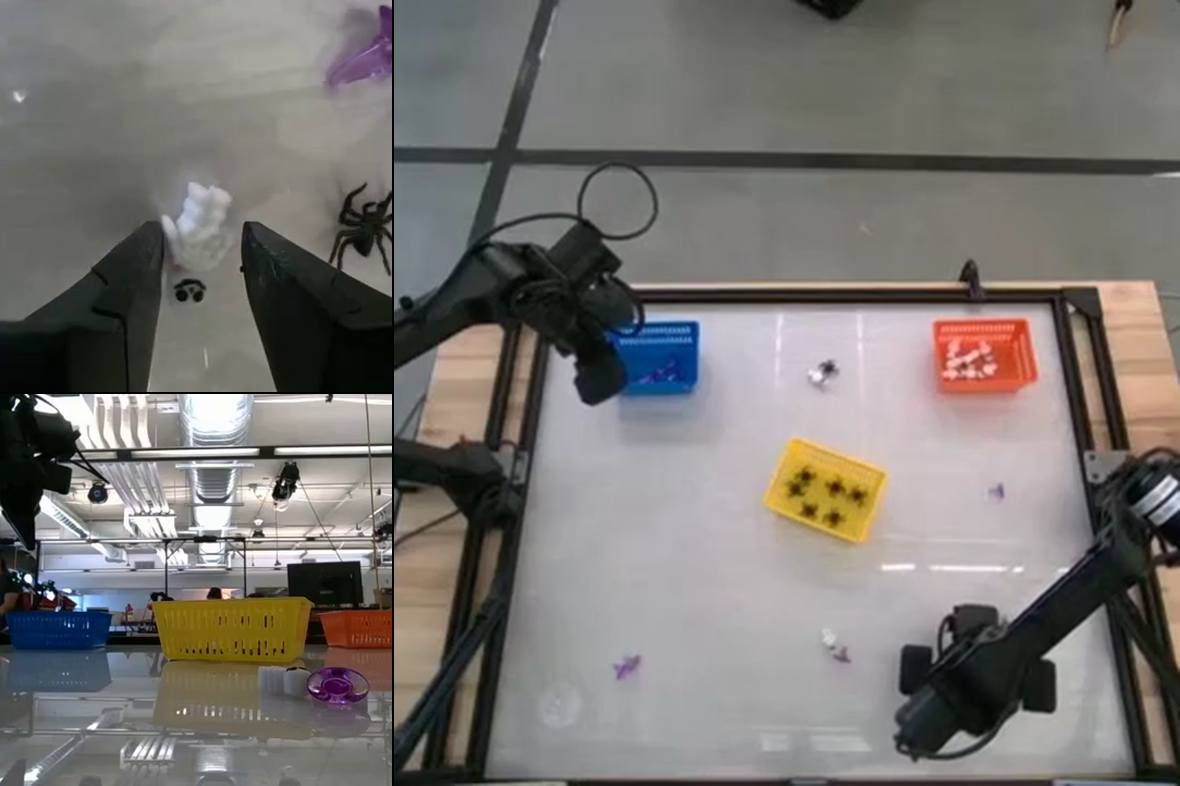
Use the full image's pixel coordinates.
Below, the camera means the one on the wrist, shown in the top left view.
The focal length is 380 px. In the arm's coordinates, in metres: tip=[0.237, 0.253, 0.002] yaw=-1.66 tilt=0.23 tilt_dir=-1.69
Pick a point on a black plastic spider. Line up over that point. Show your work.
Black plastic spider: pixel (369, 232)
Spot straight below the gripper: (209, 243)
Offset right in the image ≈ 0.056 m
Offset up in the image ≈ -0.004 m
Image right, in the arm's axes = (cos(yaw), sin(yaw)) = (cos(-1.66), sin(-1.66)) = (-0.089, -0.996)
Image up, in the arm's axes = (-sin(yaw), cos(yaw)) = (0.996, -0.089)
Move = offset right × image right + offset up × image up = 0.056 × (-0.089, -0.996) + (-0.004) × (0.996, -0.089) = (-0.009, -0.055) m
New position = tip + move = (0.237, 0.253) + (-0.009, -0.055) = (0.228, 0.198) m
Length of the move = √((-0.009)² + (-0.055)²) = 0.056 m
Lined up already (within 0.02 m)? 0.056 ≥ 0.02, so no
